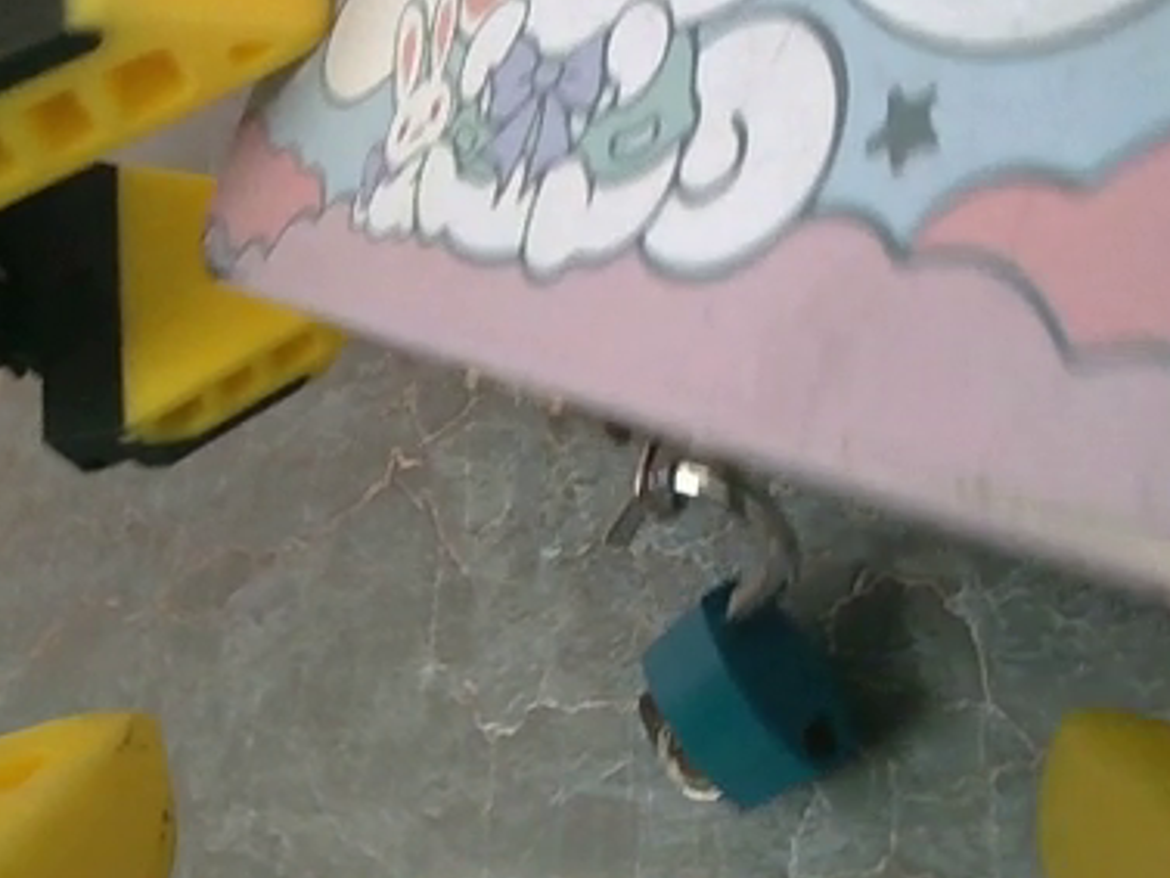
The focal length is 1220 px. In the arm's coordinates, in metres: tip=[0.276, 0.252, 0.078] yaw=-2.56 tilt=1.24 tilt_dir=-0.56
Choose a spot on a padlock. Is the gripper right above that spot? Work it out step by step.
Padlock: at (746, 693)
Spot straight below the gripper: (607, 768)
Error right in the picture ≈ -0.025 m, after correcting for the viewing angle (in raw pixels, the point is right of the landing spot)
Error up in the picture ≈ 0.019 m
Picture right, in the arm's axes = (cos(yaw), sin(yaw)) = (cos(-2.56), sin(-2.56)) = (-0.836, -0.549)
Picture up, in the arm's axes = (-sin(yaw), cos(yaw)) = (0.549, -0.836)
Move = error right × picture right + error up × picture up = -0.025 × (-0.836, -0.549) + 0.019 × (0.549, -0.836) = (0.031, -0.002) m
Goal = tip + move = (0.276, 0.252) + (0.031, -0.002) = (0.307, 0.250) m
Distance to move = √(0.031² + (-0.002)²) = 0.031 m
Lined up (within 0.02 m)? 0.031 ≥ 0.02, so no
